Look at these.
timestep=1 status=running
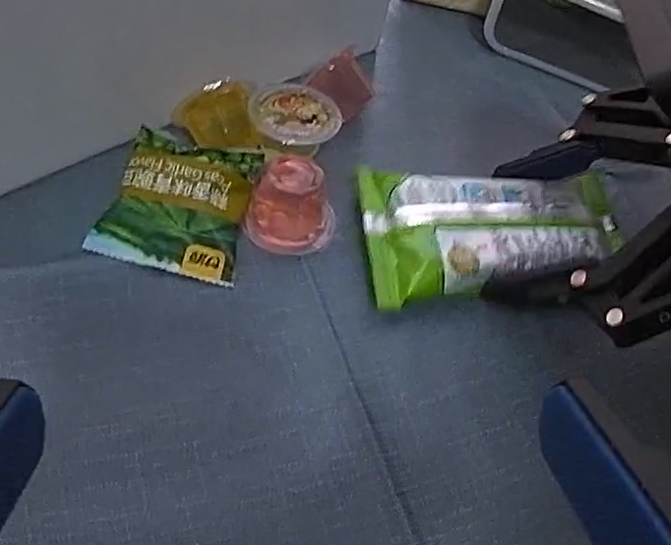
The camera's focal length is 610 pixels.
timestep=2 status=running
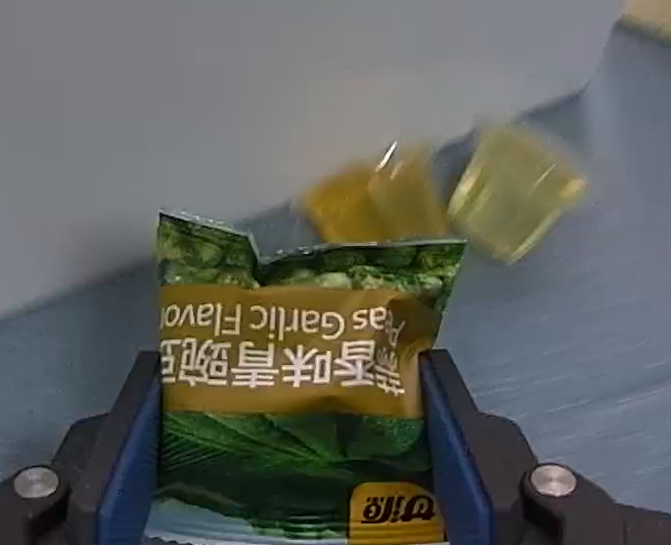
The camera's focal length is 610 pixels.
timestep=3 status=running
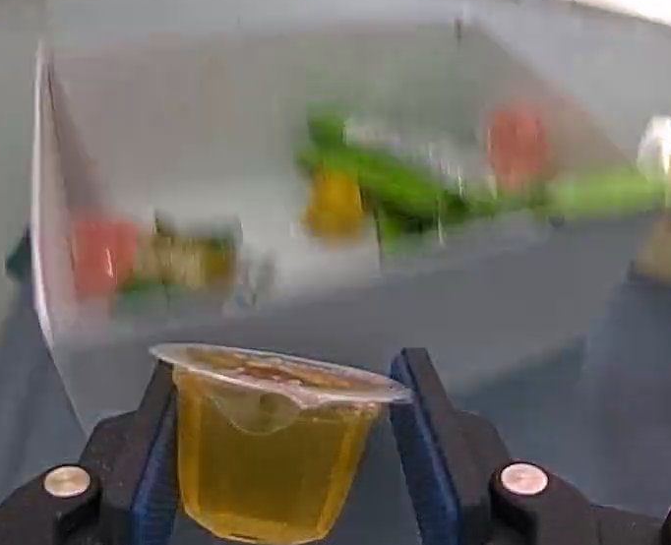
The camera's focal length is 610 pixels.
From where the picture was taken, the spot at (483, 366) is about 308 millimetres away.
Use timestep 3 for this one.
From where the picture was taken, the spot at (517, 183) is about 322 millimetres away.
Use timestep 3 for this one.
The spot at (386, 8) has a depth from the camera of 452 millimetres.
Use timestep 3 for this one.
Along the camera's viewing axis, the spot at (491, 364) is 310 millimetres out.
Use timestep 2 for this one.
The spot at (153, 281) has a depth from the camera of 174 millimetres.
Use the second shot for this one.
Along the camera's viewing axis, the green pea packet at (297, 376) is 108 millimetres out.
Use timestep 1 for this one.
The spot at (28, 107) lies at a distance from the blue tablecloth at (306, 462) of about 194 millimetres.
